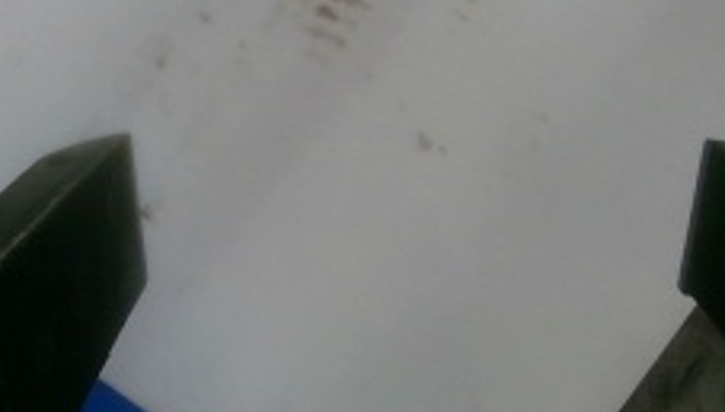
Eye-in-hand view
<question>How far does the camera sit from pixel (282, 193)? Roughly is fine.</question>
<answer>Around 35 centimetres</answer>
<question>How far does the camera sit from pixel (432, 39)? Roughly is fine.</question>
<answer>Around 34 centimetres</answer>
<question>How far does the camera sit from pixel (592, 84)? Roughly is fine.</question>
<answer>Around 34 centimetres</answer>
<question>How far does the camera sit from pixel (285, 343)? Roughly is fine.</question>
<answer>Around 36 centimetres</answer>
<question>How far does the camera sit from pixel (503, 135)? Roughly is fine.</question>
<answer>Around 35 centimetres</answer>
<question>How far does the camera sit from pixel (257, 276)? Roughly is fine.</question>
<answer>Around 35 centimetres</answer>
<question>Let me know the depth of pixel (493, 298). Roughly is fine.</question>
<answer>Around 36 centimetres</answer>
<question>From pixel (285, 343), how far is pixel (503, 135)? Roughly is fine.</question>
<answer>Around 15 centimetres</answer>
